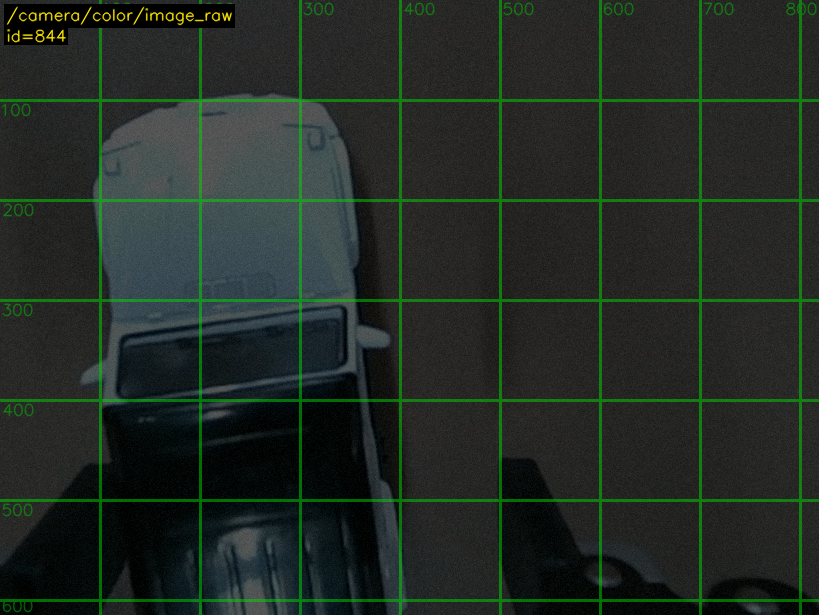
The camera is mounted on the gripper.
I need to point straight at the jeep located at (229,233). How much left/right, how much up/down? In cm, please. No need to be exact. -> 1 to the left, 6 up
